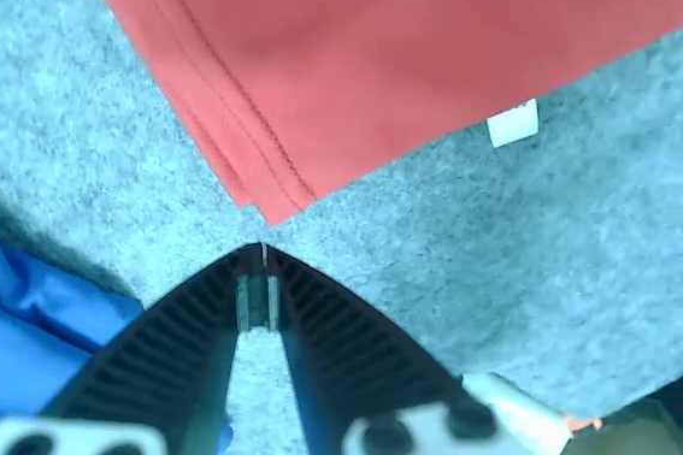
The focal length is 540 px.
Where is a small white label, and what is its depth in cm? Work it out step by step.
Location: (512, 124)
Edges: (489, 132), (536, 116)
Size in the image = sqrt((536 - 489)^2 + (132 - 116)^2) = 50 px
True size ≈ 1.6 cm
Distance = focal length * true size / size in the image = 540 * 1.6 / 50 = 17.3 cm
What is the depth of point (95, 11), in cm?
15.1
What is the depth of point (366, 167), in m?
0.179
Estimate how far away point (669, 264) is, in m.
0.218
